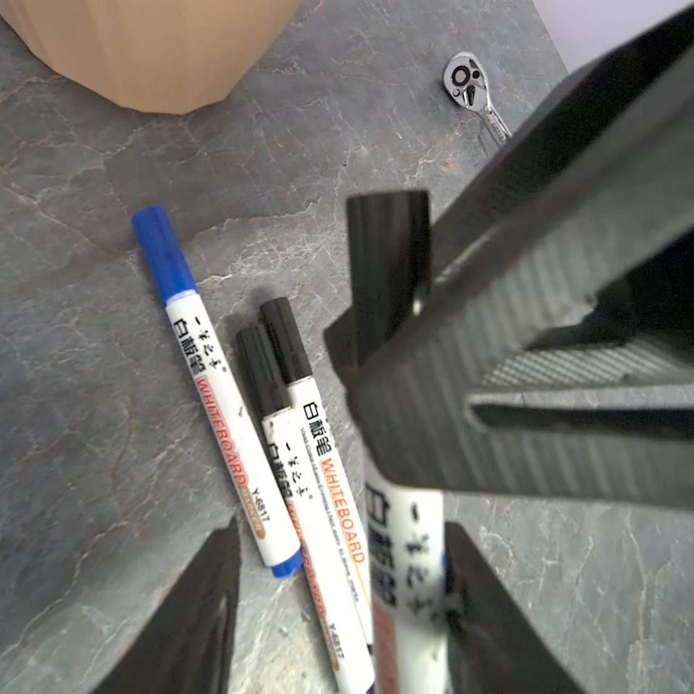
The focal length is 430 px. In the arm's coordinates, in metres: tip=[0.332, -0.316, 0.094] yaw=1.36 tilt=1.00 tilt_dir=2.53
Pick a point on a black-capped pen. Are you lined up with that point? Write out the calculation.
Black-capped pen: pixel (406, 553)
Spot straight below the gripper: (325, 556)
Error right in the image ~ -0.003 m
Error up in the image ~ 0.003 m
Image right, in the arm's axes = (cos(yaw), sin(yaw)) = (cos(1.36), sin(1.36)) = (0.209, 0.978)
Image up, in the arm's axes = (-sin(yaw), cos(yaw)) = (-0.978, 0.209)
Move = error right * image right + error up * image up = -0.003 * (0.209, 0.978) + 0.003 * (-0.978, 0.209) = (-0.004, -0.002) m
Target = tip + move = (0.332, -0.316) + (-0.004, -0.002) = (0.328, -0.318) m
Distance to move = sqrt((-0.004)**2 + (-0.002)**2) = 0.004 m
Lined up (within 0.02 m)? 0.004 < 0.02, so yes
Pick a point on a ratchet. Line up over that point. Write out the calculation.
Ratchet: pixel (466, 80)
Spot straight below the gripper: (325, 556)
Error right in the image ~ 0.152 m
Error up in the image ~ 0.284 m
Image right, in the arm's axes = (cos(yaw), sin(yaw)) = (cos(1.36), sin(1.36)) = (0.209, 0.978)
Image up, in the arm's axes = (-sin(yaw), cos(yaw)) = (-0.978, 0.209)
Move = error right * image right + error up * image up = 0.152 * (0.209, 0.978) + 0.284 * (-0.978, 0.209) = (-0.246, 0.208) m
Target = tip + move = (0.332, -0.316) + (-0.246, 0.208) = (0.086, -0.108) m
Distance to move = sqrt((-0.246)**2 + 0.208**2) = 0.322 m
Lined up before the move (within 0.02 m)? 0.322 >= 0.02, so no
